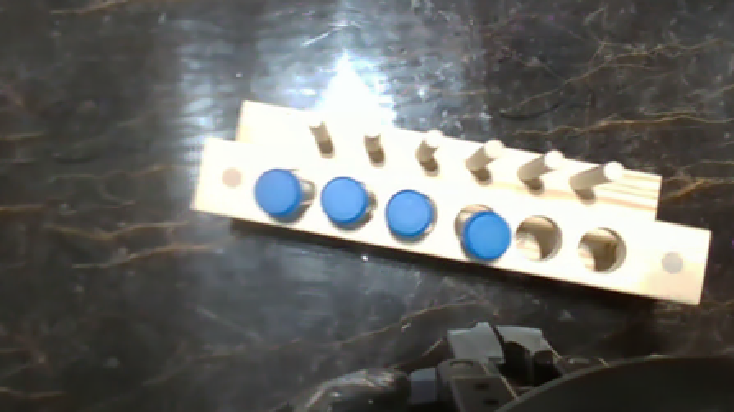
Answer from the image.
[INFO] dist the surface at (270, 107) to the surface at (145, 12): 3.6 inches
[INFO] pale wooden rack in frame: true
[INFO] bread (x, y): can't see any bread
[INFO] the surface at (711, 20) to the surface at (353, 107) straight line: 8.4 inches
